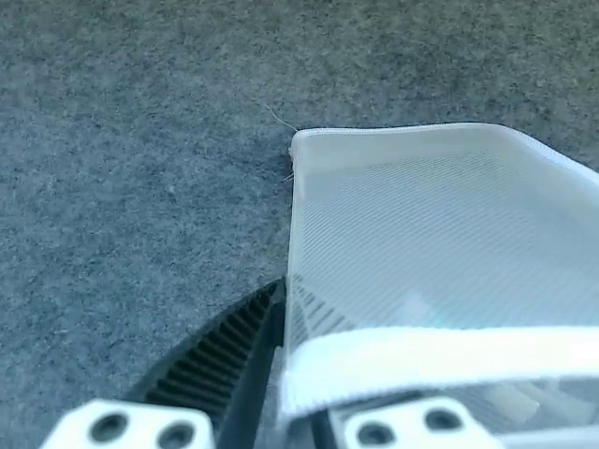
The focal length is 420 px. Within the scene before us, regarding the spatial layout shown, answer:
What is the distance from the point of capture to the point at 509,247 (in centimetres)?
25.2

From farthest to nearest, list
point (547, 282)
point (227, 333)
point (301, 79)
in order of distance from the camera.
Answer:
1. point (301, 79)
2. point (547, 282)
3. point (227, 333)

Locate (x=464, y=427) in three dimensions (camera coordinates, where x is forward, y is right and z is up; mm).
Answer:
(75, 29, -36)

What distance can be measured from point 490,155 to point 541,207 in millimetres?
43

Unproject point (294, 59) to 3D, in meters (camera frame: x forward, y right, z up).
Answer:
(0.294, -0.004, 0.114)

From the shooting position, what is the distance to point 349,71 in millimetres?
286

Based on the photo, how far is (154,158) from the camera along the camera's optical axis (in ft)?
0.935

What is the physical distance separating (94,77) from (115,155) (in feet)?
0.218

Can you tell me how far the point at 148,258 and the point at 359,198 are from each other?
138 millimetres

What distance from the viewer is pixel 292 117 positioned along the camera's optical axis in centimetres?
28.2

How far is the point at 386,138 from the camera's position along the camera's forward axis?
0.270 m

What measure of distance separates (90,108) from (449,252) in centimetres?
26.1

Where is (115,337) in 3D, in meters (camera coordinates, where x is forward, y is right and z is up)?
(0.257, -0.111, -0.068)

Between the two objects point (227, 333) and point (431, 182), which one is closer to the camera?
point (227, 333)

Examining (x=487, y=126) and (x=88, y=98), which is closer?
(x=487, y=126)

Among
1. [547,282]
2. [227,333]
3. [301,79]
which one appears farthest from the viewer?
[301,79]

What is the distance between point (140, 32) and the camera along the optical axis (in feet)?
1.029

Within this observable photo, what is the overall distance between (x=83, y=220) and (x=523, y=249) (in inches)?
10.88

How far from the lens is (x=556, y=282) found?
24.4cm

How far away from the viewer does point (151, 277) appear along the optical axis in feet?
0.867

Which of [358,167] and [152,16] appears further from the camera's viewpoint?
[152,16]

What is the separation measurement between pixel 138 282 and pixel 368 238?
0.145m

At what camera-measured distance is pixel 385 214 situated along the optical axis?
260 mm
